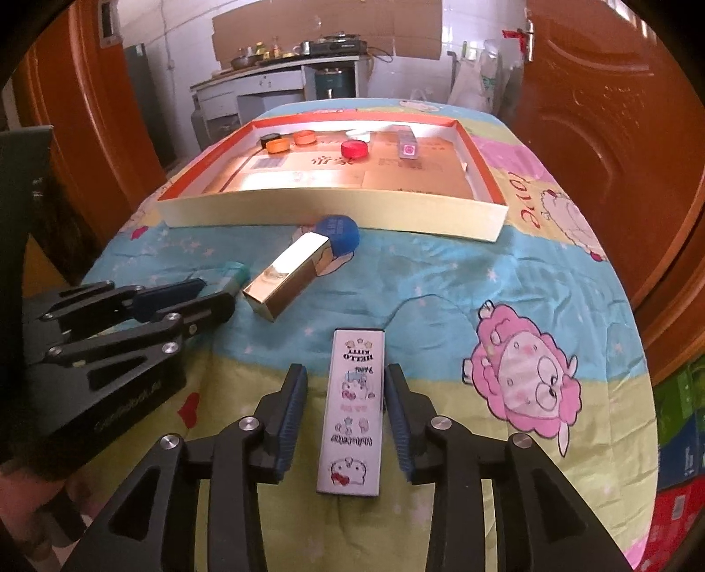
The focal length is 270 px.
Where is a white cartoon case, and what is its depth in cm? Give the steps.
Position in the image: (353, 409)
Edges: (324, 410), (382, 413)
Apparent size = √((382 - 324)² + (413 - 410)²) = 58 px
Actual size ≈ 2.4 cm
Distance from the camera = focal length · actual size / apparent size = 270 · 2.4 / 58 = 11.2 cm
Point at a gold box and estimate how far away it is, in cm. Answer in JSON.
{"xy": [287, 277], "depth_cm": 14.8}
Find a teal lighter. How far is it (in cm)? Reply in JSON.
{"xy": [234, 277], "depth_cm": 16.0}
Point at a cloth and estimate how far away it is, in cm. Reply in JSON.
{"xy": [441, 286], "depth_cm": 15.7}
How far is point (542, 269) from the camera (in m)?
0.16
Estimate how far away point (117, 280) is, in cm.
18.3
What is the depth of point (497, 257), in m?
0.17
